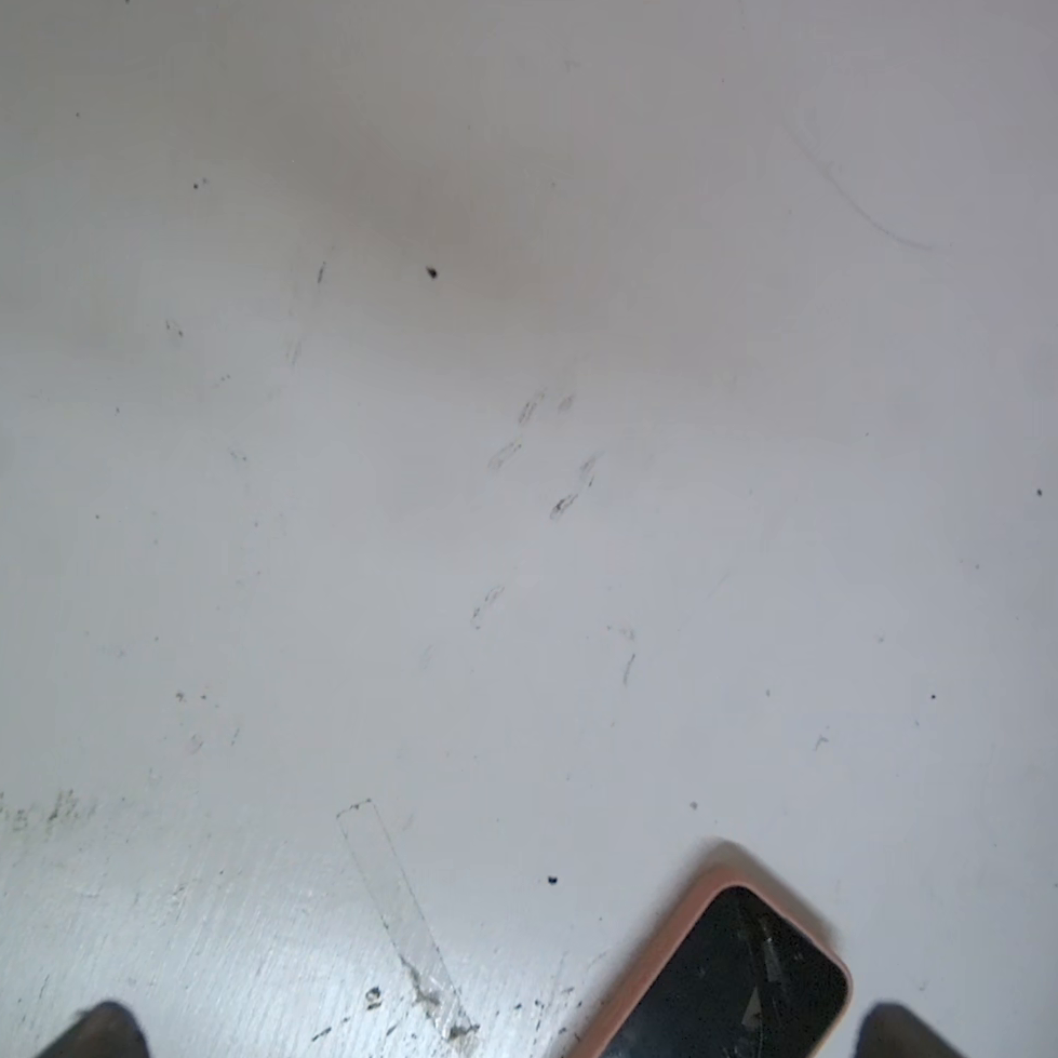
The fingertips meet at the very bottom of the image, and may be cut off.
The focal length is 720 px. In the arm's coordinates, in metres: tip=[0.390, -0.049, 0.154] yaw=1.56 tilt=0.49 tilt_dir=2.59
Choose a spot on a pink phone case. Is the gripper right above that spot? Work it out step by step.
Pink phone case: at (724, 875)
Spot straight below the gripper: (377, 782)
Error right in the image ≈ 0.119 m
Error up in the image ≈ -0.037 m
Image right, in the arm's axes = (cos(yaw), sin(yaw)) = (cos(1.56), sin(1.56)) = (0.011, 1.000)
Image up, in the arm's axes = (-sin(yaw), cos(yaw)) = (-1.000, 0.011)
Move = error right * image right + error up * image up = 0.119 * (0.011, 1.000) + (-0.037) * (-1.000, 0.011) = (0.038, 0.119) m
Target = tip + move = (0.390, -0.049) + (0.038, 0.119) = (0.428, 0.070) m
Distance to move = sqrt(0.038^2 + 0.119^2) = 0.125 m
Lined up (within 0.02 m)? 0.125 >= 0.02, so no
